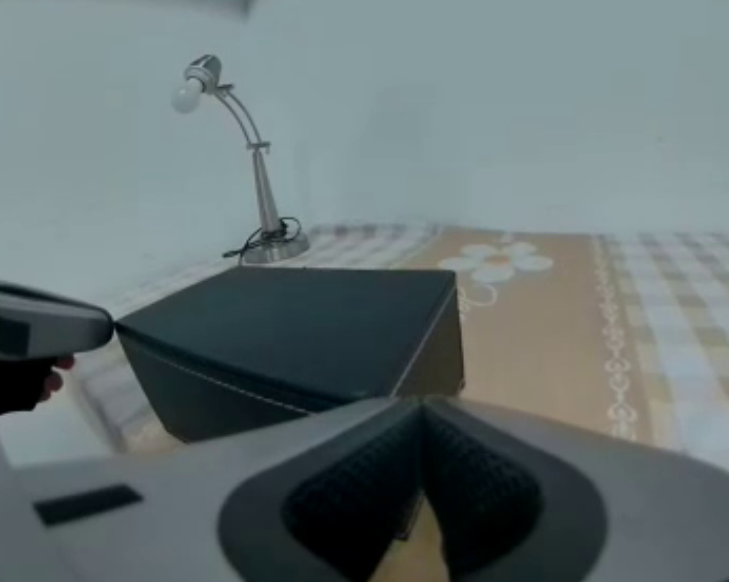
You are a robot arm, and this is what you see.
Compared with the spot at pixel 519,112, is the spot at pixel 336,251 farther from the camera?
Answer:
Yep.
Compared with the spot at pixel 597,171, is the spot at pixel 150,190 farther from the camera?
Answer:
Yep.
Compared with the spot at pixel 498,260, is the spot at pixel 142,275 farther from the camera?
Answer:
Yep.
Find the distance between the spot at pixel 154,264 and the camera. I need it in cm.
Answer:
72.3
